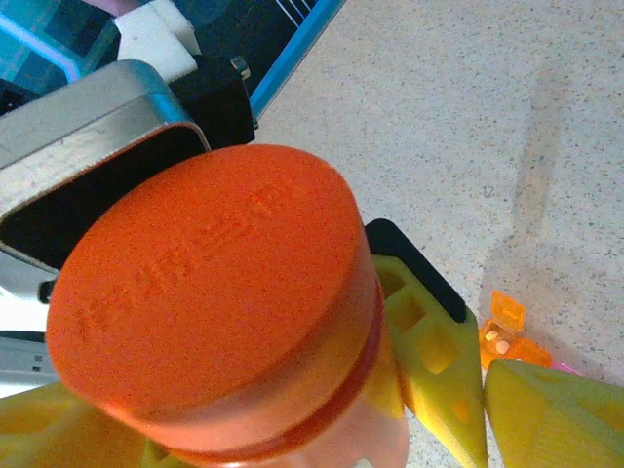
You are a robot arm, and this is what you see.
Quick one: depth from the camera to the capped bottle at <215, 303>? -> Maybe 4.8 cm.
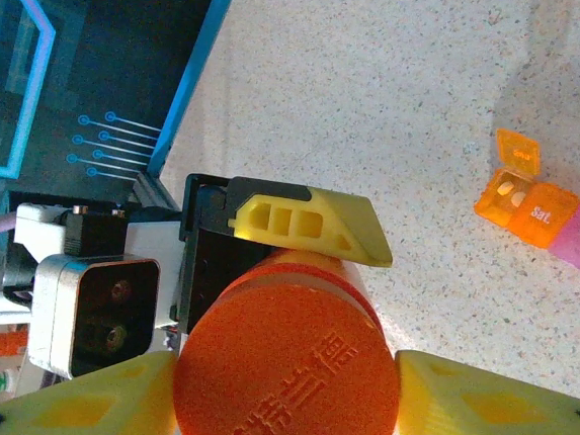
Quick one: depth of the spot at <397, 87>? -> Maybe 38.3 cm.
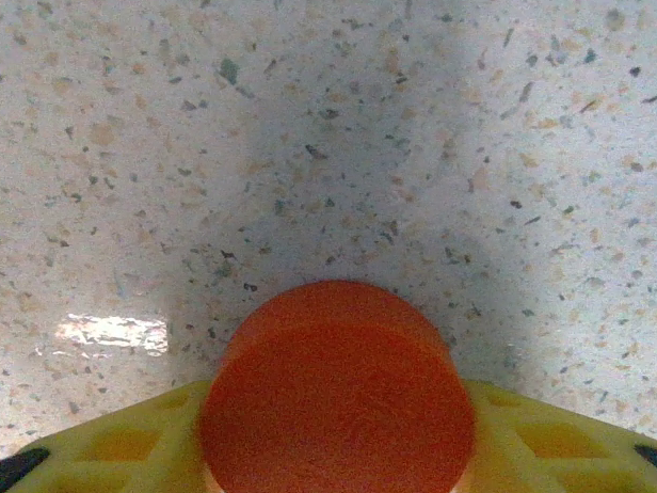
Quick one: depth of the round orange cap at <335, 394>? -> Maybe 7.4 cm.
